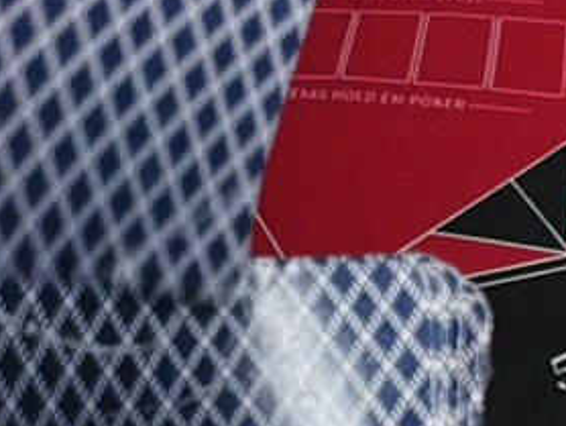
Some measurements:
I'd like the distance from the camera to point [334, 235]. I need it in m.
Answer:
0.309 m
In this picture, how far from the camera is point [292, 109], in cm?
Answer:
34.8 cm
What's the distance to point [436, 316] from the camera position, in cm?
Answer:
7.1 cm
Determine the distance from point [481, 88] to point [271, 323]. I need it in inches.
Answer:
10.9 in
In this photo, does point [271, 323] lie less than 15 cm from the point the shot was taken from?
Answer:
yes
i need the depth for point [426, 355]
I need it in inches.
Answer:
2.8 in
